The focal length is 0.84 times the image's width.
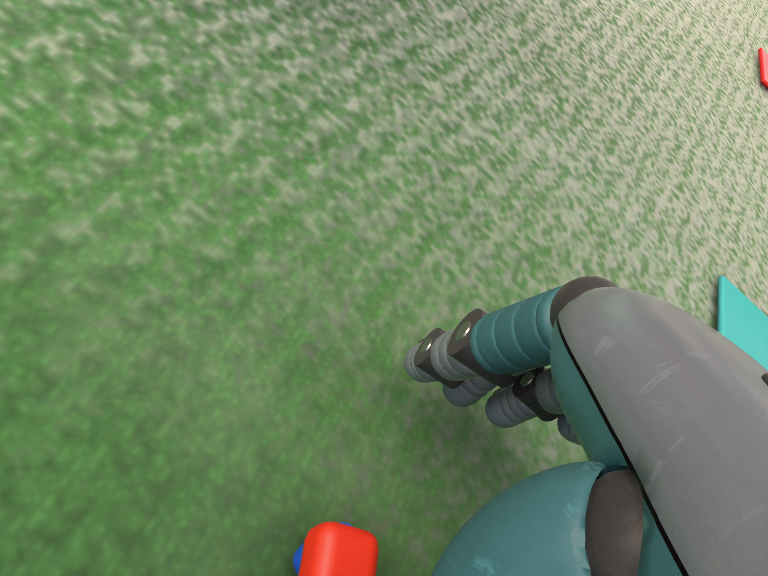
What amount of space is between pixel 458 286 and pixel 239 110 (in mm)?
120

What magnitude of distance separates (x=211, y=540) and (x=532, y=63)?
0.356 meters

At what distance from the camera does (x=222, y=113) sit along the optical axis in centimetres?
25.9

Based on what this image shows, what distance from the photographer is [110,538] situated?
6.82 inches

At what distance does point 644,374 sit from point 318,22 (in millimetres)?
270

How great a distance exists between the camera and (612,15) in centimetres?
54.3

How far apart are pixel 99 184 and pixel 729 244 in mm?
433

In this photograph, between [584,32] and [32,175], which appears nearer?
[32,175]

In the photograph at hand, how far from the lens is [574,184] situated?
0.389 metres

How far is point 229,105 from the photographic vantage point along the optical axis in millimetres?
263

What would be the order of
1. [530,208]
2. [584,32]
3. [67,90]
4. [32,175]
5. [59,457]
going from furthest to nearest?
[584,32] > [530,208] > [67,90] > [32,175] > [59,457]

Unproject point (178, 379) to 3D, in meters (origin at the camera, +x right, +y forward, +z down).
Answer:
(-0.064, 0.202, 0.028)

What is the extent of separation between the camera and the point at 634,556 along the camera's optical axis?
0.282ft

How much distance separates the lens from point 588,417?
0.107 meters

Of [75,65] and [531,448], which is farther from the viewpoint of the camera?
[531,448]

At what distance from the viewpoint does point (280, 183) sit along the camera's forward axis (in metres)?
0.260

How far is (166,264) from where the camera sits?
0.217m

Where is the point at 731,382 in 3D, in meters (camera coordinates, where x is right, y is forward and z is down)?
(0.052, 0.097, 0.014)

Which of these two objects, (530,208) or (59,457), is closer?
(59,457)

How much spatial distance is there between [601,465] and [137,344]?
0.148 metres

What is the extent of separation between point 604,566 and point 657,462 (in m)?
0.016

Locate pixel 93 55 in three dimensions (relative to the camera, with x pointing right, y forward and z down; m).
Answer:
(-0.106, 0.237, -0.085)

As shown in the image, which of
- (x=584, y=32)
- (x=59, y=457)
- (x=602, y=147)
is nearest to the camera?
(x=59, y=457)
